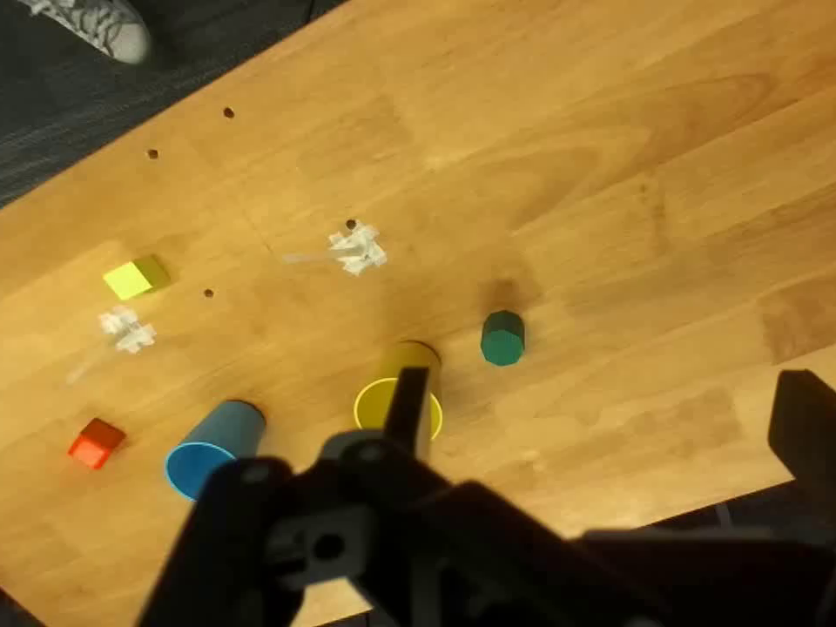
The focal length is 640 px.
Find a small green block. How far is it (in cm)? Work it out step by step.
Location: (502, 340)
Edge pixels: (502, 310), (502, 366)
Size in the image = 366 - 310 = 56 px
Real size ≈ 5.2 cm
Distance = focal length * real size / size in the image = 640 * 5.2 / 56 = 59.4 cm
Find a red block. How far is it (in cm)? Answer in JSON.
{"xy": [97, 444], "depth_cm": 66.5}
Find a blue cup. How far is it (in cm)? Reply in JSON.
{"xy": [220, 436], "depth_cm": 59.8}
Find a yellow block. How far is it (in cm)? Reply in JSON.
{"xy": [136, 278], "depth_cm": 56.8}
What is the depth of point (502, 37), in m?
0.49
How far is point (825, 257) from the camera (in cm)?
55.3
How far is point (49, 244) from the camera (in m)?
0.59
